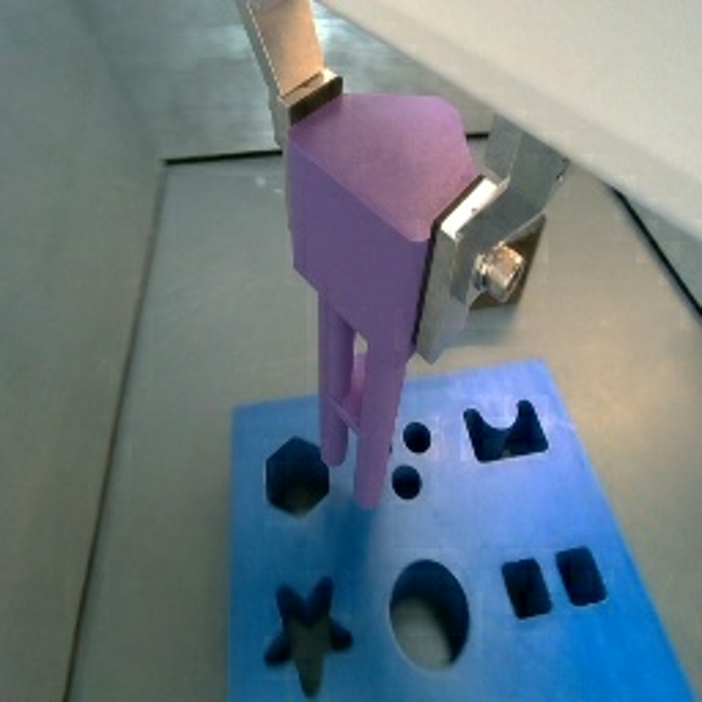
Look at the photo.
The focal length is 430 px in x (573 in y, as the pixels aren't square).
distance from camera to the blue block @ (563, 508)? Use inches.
Approximately 10.1 in.

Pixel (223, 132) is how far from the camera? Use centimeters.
Roughly 55.5 cm from the viewpoint.

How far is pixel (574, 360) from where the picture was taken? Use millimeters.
Around 377 mm.

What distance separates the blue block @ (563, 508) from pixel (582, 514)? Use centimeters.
approx 1.1 cm

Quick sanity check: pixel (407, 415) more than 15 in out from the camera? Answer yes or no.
No.

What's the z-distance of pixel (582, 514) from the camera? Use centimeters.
About 25.5 cm from the camera.

